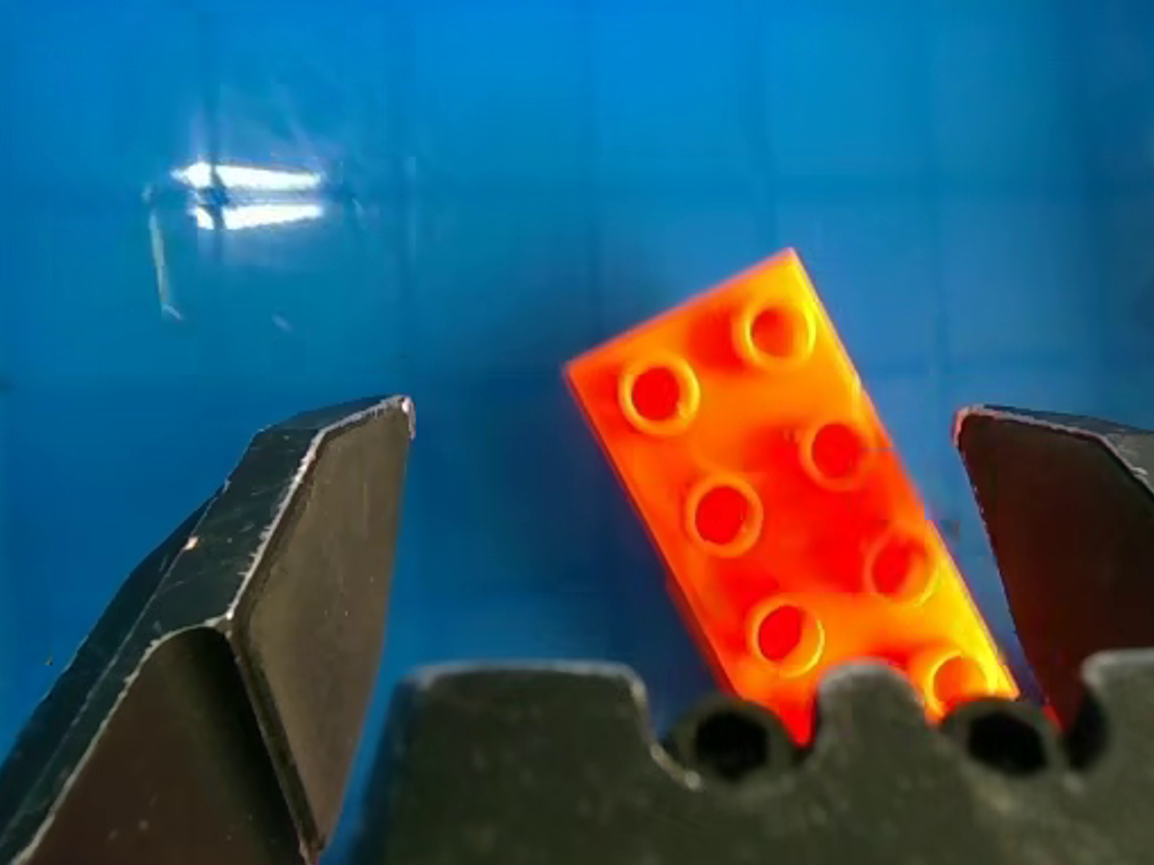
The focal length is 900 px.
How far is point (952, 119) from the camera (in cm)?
14.3
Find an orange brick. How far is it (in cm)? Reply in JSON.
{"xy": [732, 416], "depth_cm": 11.0}
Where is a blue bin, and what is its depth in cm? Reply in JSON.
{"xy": [559, 94], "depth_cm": 13.3}
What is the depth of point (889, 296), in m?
0.139
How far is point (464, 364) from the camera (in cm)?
12.9
